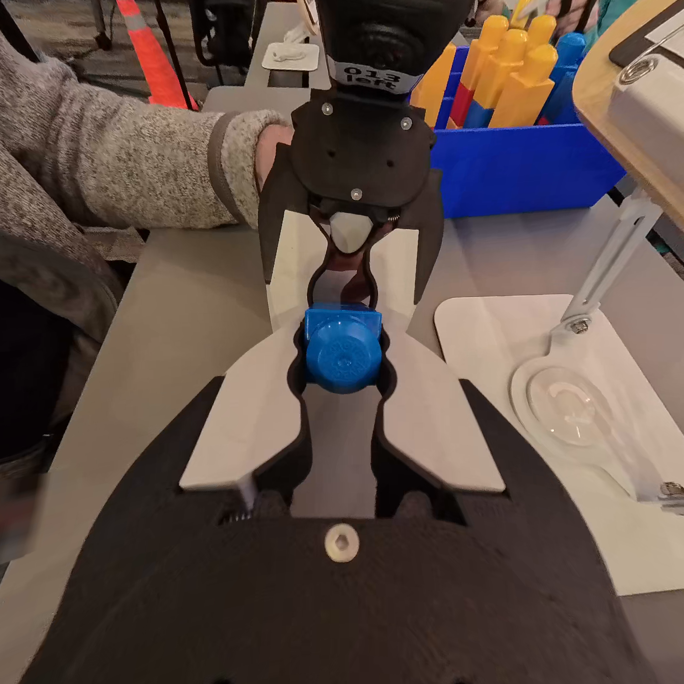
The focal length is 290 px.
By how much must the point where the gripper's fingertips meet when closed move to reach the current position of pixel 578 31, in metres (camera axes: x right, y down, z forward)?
(0.479, -0.622, 0.436)

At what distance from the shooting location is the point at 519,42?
28.5cm

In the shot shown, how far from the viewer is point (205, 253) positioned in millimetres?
304

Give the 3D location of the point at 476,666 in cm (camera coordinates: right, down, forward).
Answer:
(1.8, 4.3, 3.8)

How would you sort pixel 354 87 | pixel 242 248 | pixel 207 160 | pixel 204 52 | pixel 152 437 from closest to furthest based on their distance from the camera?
pixel 354 87 < pixel 152 437 < pixel 207 160 < pixel 242 248 < pixel 204 52

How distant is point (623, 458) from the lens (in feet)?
0.675

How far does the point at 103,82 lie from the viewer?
2.256m

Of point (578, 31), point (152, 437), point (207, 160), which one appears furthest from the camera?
point (578, 31)

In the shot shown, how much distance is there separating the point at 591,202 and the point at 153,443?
507 millimetres

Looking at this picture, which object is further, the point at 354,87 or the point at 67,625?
the point at 354,87

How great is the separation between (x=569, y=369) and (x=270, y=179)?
26.6 centimetres

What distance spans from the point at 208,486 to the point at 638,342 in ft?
1.212

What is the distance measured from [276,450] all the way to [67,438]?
9.05 inches

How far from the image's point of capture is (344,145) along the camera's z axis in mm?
146

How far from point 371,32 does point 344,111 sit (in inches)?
2.52

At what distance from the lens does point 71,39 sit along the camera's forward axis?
8.471 feet

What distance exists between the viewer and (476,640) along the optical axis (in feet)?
0.133

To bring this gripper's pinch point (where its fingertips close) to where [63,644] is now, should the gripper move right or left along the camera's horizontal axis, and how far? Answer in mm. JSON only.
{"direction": "left", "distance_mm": 41}

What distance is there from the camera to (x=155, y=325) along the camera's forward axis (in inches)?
10.11

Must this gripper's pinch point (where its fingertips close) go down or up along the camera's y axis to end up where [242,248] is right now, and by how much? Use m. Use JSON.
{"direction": "up", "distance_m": 0.094}

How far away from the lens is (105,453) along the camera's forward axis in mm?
202

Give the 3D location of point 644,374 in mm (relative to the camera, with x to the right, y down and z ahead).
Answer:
(264, 28, 251)

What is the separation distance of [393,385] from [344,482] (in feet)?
0.445

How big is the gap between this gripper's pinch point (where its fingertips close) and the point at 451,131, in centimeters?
22.7

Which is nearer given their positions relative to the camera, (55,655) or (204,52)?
(55,655)

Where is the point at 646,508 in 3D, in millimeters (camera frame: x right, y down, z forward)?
(206, 113, 194)
